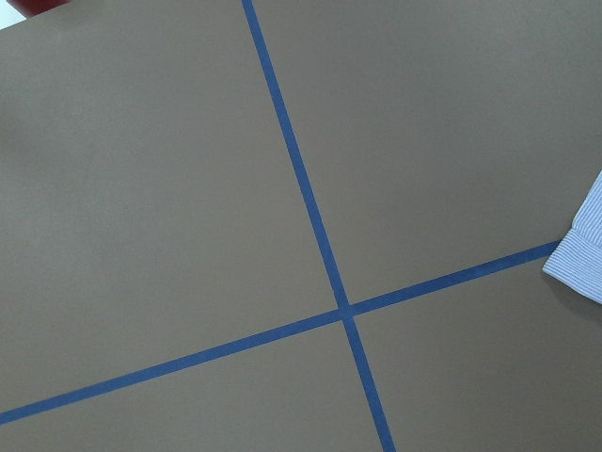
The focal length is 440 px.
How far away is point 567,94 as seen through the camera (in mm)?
387

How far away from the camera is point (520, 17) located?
0.404 m

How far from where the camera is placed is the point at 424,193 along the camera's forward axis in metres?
0.388

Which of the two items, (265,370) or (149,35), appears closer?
(265,370)

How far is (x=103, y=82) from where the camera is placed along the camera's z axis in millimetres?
446

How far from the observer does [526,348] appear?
0.358 m

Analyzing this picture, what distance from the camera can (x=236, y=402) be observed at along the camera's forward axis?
37.9 cm

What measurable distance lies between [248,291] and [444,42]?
293 millimetres

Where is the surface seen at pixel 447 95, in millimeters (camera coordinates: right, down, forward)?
(133, -122, 400)

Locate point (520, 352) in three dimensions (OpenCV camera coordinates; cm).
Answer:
(18.0, 10.2, 35.8)

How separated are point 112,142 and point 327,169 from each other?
0.216 m

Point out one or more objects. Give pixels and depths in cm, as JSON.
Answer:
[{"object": "blue tape cross", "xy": [345, 312], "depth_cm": 38.0}]

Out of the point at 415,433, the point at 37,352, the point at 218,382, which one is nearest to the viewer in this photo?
the point at 415,433

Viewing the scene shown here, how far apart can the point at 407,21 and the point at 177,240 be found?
302 millimetres

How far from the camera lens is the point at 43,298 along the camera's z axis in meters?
0.416

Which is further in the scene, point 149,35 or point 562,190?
point 149,35

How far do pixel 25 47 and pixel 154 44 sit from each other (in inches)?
5.76

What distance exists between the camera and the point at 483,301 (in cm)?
36.8
